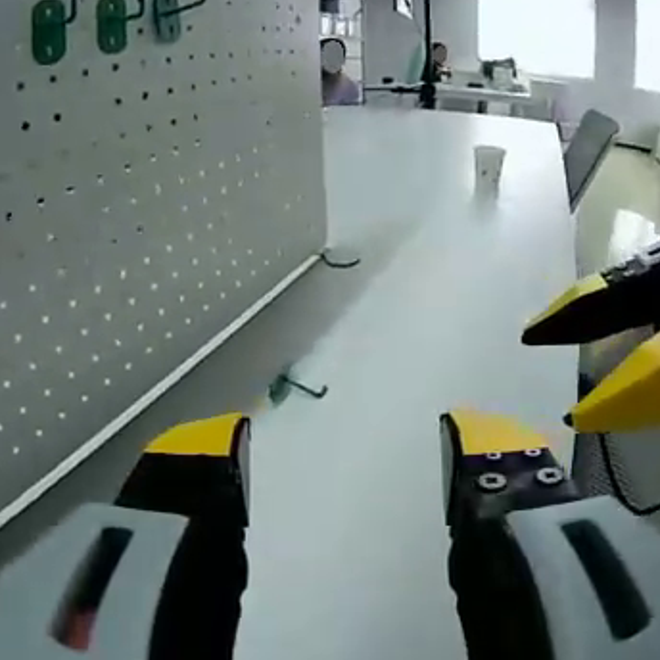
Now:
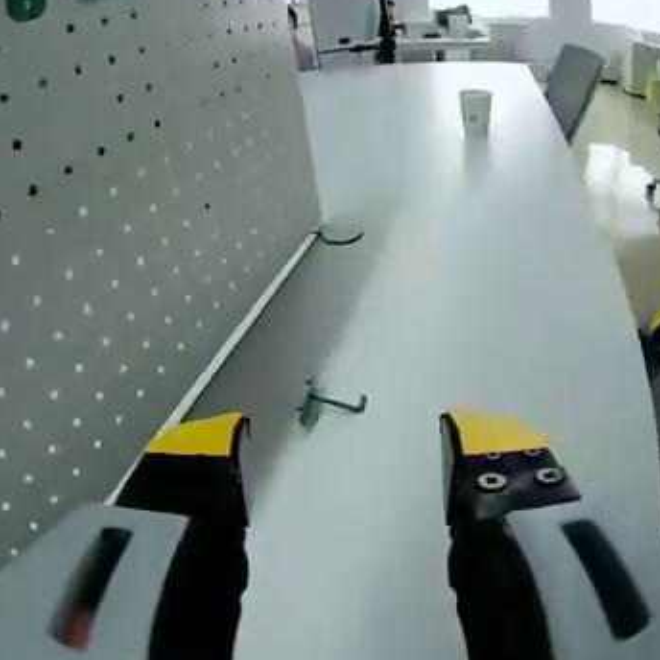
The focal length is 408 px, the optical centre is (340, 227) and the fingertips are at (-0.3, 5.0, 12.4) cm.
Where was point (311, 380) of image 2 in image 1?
[286, 366]
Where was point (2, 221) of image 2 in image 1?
[44, 208]
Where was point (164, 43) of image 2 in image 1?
[211, 81]
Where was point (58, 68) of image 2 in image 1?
[130, 91]
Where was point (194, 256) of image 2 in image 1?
[192, 264]
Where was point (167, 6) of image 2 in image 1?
[218, 52]
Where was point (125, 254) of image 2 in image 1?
[137, 251]
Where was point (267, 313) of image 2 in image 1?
[257, 319]
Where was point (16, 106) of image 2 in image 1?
[96, 116]
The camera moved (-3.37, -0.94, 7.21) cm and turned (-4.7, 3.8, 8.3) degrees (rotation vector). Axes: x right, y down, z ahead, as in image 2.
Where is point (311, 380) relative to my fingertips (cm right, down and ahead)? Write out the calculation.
Same point in image 1: (286, 366)
Lens distortion: small
With the camera's turn undone = (286, 366) rotated by (4.7, -3.8, -8.3) degrees = (278, 339)
Disparity in y = 339 - 380 = -41 px
Pixels from centre = 339 - 227 = 112 px
Depth = (focal length * move down - pixels from centre * move ahead) / disparity = (408 * (-0.94) - 112 * 7.21) / (-41) = (-383.52 - 807.52) / (-41) = -1191.04 / (-41) = 29.0 cm
Right of the camera: about -2.2 cm
Down from the camera: about 11.5 cm
From the fingertips = (right, down, depth) - fingertips = (-2.2, 11.5, 29.0) - (-0.3, 5.0, 12.4) = (-1.9, 6.5, 16.6) cm
Between the fingers? no
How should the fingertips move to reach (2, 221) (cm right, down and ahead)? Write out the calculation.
Same point in image 1: (44, 208)
Lens distortion: too large to triangulate
Estimated depth: about 14.8 cm
Right of the camera: about -16.5 cm
Down from the camera: about -0.3 cm
From the fingertips = (right, down, depth) - fingertips = (-16.5, -0.3, 14.8) - (-0.3, 5.0, 12.4) = (-16.2, -5.3, 2.4) cm
Between the fingers? no
